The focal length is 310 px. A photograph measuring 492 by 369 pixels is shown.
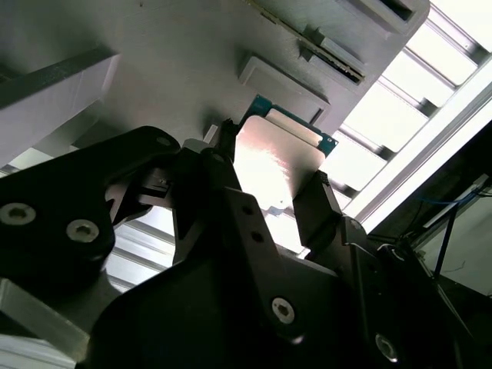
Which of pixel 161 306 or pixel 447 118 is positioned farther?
pixel 447 118

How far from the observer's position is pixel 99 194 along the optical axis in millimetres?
77

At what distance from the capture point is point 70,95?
144 millimetres

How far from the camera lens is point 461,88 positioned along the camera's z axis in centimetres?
19.4

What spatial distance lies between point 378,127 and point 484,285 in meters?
1.56

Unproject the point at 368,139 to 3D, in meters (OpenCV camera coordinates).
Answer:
(0.087, -0.031, 0.214)

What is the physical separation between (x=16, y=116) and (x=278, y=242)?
8.20 inches

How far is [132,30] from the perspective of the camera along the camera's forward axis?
0.17m

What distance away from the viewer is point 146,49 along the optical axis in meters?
0.17

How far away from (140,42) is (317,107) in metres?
0.11

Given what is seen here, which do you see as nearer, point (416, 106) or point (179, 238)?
point (179, 238)

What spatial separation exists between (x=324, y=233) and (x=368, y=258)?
0.03m

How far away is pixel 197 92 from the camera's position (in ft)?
0.62

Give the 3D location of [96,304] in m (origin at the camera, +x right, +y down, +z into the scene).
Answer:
(-0.030, 0.024, 0.061)

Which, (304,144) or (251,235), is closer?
(251,235)

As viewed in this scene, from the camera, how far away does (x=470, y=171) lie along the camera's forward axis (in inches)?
43.32

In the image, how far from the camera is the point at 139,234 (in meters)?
0.26
